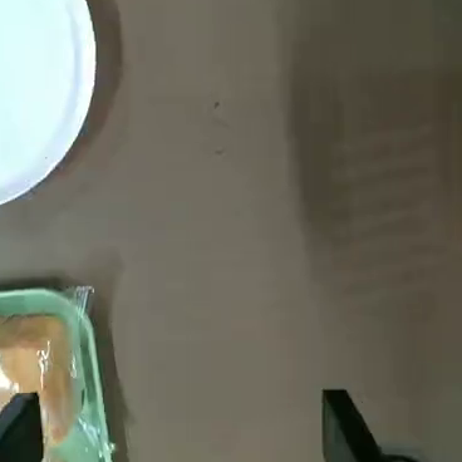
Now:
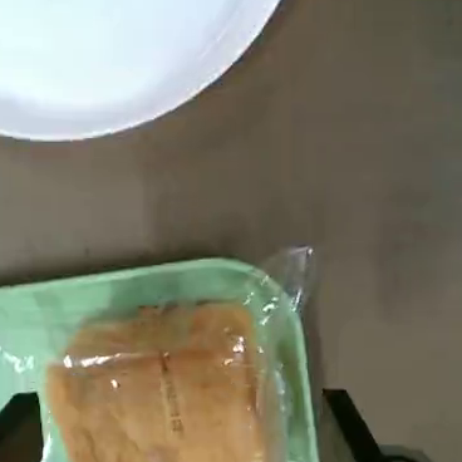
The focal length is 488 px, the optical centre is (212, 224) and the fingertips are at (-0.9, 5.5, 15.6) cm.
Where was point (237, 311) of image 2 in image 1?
[54, 321]
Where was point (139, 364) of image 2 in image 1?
out of view
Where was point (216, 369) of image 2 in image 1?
[32, 357]
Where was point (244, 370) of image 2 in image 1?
[50, 355]
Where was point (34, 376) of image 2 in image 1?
out of view
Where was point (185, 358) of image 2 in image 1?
[15, 350]
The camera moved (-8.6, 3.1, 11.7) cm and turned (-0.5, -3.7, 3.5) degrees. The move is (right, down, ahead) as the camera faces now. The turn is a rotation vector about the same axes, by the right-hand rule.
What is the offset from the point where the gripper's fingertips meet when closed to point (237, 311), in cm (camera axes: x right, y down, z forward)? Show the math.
Match in image 1: (54, 321)
Lens distortion: small
Without the rotation = (54, 321) rotated by (0.5, 3.7, -3.5) degrees = (94, 323)
Parallax in x = 94 - 237 = -143 px
Pixels from centre = 94 - 212 = -118 px
Depth = (focal length · move right - pixels from centre · move ahead) / parallax = (488 · (-8.6) - (-118) · 11.7) / (-143) = (-4196.8 - (-1380.6)) / (-143) = -2816.2 / (-143) = 19.7 cm
Right of the camera = (x - centre x) · depth / focal length = (237 - 212) · 19.7 / 488 = 1.0 cm
Down from the camera = (y - centre y) · depth / focal length = (311 - 224) · 19.7 / 488 = 3.5 cm
Offset = (right, down, depth) - fingertips = (1.0, 3.5, 19.7) - (-0.9, 5.5, 15.6) = (1.9, -2.0, 4.1) cm
Between the fingers? no
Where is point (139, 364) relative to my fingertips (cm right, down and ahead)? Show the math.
Match in image 1: out of view, so can't triangulate
Estimated depth ≈ 18.9 cm
Right of the camera = (x - centre x) · depth / focal length = (139 - 212) · 18.9 / 488 = -2.8 cm
Down from the camera = (y - centre y) · depth / focal length = (364 - 224) · 18.9 / 488 = 5.4 cm
Offset = (right, down, depth) - fingertips = (-2.8, 5.4, 18.9) - (-0.9, 5.5, 15.6) = (-1.9, -0.1, 3.3) cm
Between the fingers? no
